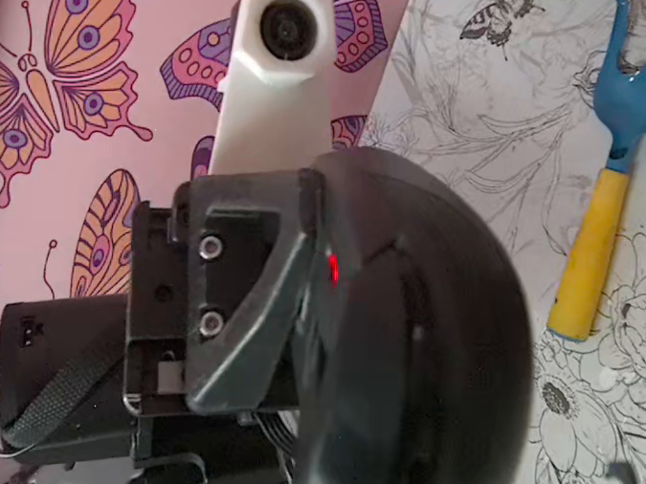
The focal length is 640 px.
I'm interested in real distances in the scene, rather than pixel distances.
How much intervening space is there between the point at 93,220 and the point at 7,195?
87 millimetres

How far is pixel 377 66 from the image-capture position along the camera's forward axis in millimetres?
726

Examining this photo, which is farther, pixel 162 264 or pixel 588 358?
pixel 588 358

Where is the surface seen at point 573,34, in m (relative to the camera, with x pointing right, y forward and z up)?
(0.178, 0.446, 0.139)

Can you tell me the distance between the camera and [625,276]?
0.398 metres

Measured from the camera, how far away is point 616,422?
39.7 centimetres

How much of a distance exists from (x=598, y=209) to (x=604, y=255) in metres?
0.026

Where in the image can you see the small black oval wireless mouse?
[424, 362]

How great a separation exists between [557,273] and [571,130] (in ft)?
0.301

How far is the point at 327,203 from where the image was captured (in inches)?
5.88

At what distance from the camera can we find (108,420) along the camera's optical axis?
271 millimetres

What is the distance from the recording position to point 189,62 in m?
0.644

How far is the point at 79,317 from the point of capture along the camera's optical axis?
0.272 metres

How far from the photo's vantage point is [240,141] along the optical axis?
0.238 meters

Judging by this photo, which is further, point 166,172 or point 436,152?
point 166,172

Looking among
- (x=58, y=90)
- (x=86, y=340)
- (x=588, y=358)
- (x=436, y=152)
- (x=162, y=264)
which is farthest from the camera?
(x=58, y=90)

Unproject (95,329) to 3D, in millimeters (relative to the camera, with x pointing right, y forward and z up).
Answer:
(-93, 269, -32)

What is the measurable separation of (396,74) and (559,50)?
0.204 metres
